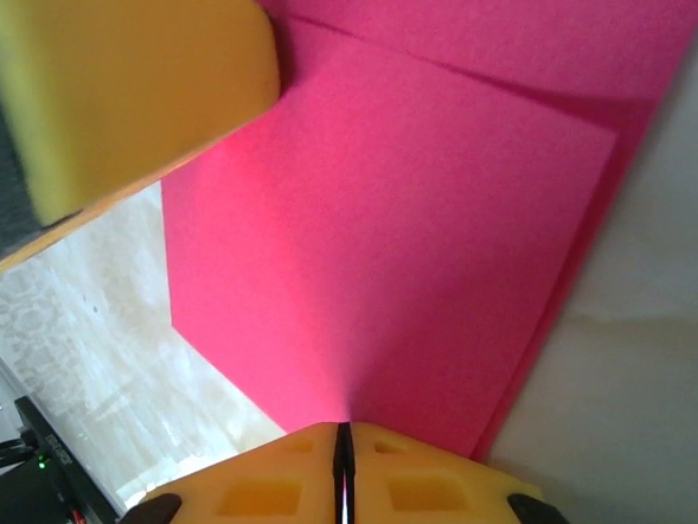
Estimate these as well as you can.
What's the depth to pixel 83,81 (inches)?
The estimated depth of pixel 83,81 from the camera is 2.0 inches.
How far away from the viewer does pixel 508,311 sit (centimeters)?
The depth of pixel 508,311 is 6.3 centimeters.
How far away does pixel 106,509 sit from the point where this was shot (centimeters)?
In this image, the depth of pixel 106,509 is roughly 33.6 centimeters.
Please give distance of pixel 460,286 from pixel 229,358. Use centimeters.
Between pixel 460,286 and pixel 229,358, the distance is 7.7 centimeters.
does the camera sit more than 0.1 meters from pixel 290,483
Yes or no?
no
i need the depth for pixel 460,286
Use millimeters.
Pixel 460,286 has a depth from the camera of 67 millimeters.
